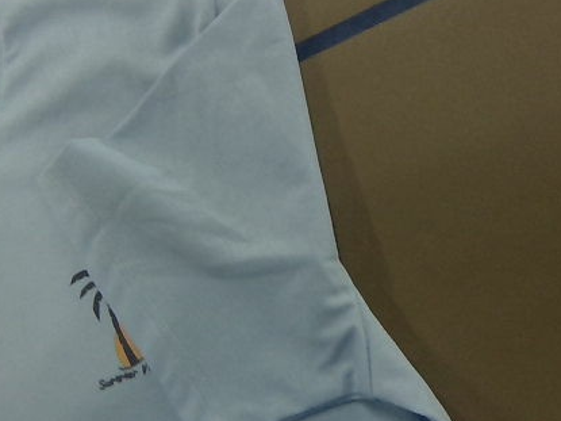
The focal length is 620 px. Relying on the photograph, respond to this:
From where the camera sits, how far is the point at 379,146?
30.6 cm

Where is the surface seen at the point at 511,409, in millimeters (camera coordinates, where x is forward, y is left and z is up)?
(278, -103, -89)

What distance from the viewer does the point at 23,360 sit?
347 millimetres

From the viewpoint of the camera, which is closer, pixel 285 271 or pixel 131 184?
pixel 285 271

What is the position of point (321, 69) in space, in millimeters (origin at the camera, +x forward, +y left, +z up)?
(318, -21, 72)

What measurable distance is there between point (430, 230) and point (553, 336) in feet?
0.23

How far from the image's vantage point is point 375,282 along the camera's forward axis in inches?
11.87

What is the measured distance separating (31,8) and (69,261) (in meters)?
0.15

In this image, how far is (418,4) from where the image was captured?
305 millimetres

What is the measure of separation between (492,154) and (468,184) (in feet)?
0.06

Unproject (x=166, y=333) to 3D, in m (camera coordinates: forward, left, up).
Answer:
(0.324, 0.057, -0.062)

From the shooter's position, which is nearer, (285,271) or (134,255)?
(285,271)

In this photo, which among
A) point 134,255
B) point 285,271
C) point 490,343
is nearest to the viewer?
point 490,343

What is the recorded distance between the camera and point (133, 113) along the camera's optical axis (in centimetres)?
33.8

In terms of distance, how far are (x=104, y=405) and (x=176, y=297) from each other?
0.07m

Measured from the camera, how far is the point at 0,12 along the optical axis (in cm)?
36.9

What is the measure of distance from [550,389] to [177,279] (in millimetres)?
184

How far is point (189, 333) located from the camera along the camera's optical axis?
1.051ft

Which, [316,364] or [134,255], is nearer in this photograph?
[316,364]

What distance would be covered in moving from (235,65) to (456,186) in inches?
5.02

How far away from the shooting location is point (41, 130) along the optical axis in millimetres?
354

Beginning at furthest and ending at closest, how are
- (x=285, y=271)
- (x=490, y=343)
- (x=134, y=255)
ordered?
(x=134, y=255), (x=285, y=271), (x=490, y=343)

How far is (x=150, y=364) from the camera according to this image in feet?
1.07
